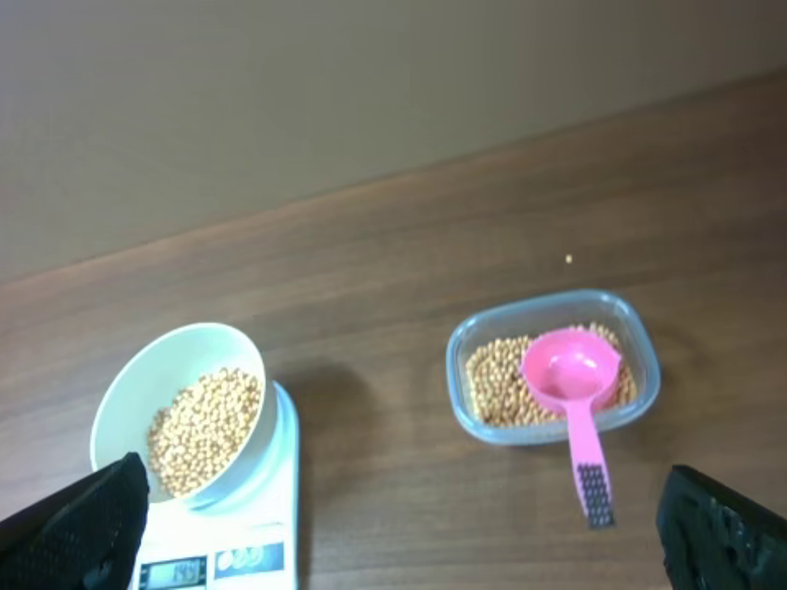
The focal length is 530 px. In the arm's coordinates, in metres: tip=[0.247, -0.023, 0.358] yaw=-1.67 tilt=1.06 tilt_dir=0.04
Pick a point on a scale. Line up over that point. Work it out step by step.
Scale: pixel (222, 546)
Where the gripper would land: below the picture
Gap right in the picture ~ -0.255 m
Gap up in the picture ~ 0.060 m
Picture right, in the arm's axes = (cos(yaw), sin(yaw)) = (cos(-1.67), sin(-1.67)) = (-0.099, -0.995)
Picture up, in the arm's axes = (-sin(yaw), cos(yaw)) = (0.995, -0.099)
Move = gap right * picture right + gap up * picture up = -0.255 * (-0.099, -0.995) + 0.060 * (0.995, -0.099) = (0.085, 0.248) m
New position = tip + move = (0.247, -0.023) + (0.085, 0.248) = (0.332, 0.225) m
Length of the move = sqrt(0.085**2 + 0.248**2) = 0.262 m
Lined up to begin with (within 0.02 m)? 0.262 >= 0.02, so no
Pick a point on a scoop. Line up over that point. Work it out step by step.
Scoop: pixel (571, 361)
Where the gripper would land: below the picture
Gap right in the picture ~ 0.061 m
Gap up in the picture ~ 0.181 m
Picture right, in the arm's axes = (cos(yaw), sin(yaw)) = (cos(-1.67), sin(-1.67)) = (-0.099, -0.995)
Picture up, in the arm's axes = (-sin(yaw), cos(yaw)) = (0.995, -0.099)
Move = gap right * picture right + gap up * picture up = 0.061 * (-0.099, -0.995) + 0.181 * (0.995, -0.099) = (0.174, -0.079) m
New position = tip + move = (0.247, -0.023) + (0.174, -0.079) = (0.421, -0.102) m
Length of the move = sqrt(0.174**2 + (-0.079)**2) = 0.191 m
Lined up to begin with (within 0.02 m)? 0.191 >= 0.02, so no
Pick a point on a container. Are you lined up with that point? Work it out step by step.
Container: pixel (550, 312)
Where the gripper would land: below the picture
Gap right in the picture ~ 0.052 m
Gap up in the picture ~ 0.229 m
Picture right, in the arm's axes = (cos(yaw), sin(yaw)) = (cos(-1.67), sin(-1.67)) = (-0.099, -0.995)
Picture up, in the arm's axes = (-sin(yaw), cos(yaw)) = (0.995, -0.099)
Move = gap right * picture right + gap up * picture up = 0.052 * (-0.099, -0.995) + 0.229 * (0.995, -0.099) = (0.223, -0.074) m
New position = tip + move = (0.247, -0.023) + (0.223, -0.074) = (0.470, -0.097) m
Length of the move = sqrt(0.223**2 + (-0.074)**2) = 0.235 m
Lined up (within 0.02 m)? 0.235 >= 0.02, so no
